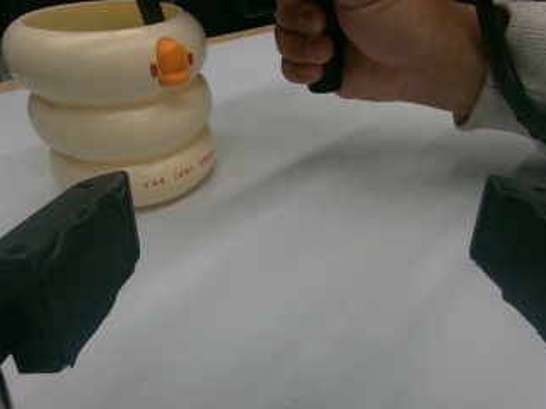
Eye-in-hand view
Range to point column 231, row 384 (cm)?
~14.2 cm
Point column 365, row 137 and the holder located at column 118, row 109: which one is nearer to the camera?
The holder located at column 118, row 109
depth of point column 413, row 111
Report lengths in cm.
~35.0 cm
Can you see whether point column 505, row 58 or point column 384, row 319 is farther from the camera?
Point column 505, row 58
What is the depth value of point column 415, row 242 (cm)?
~20.5 cm
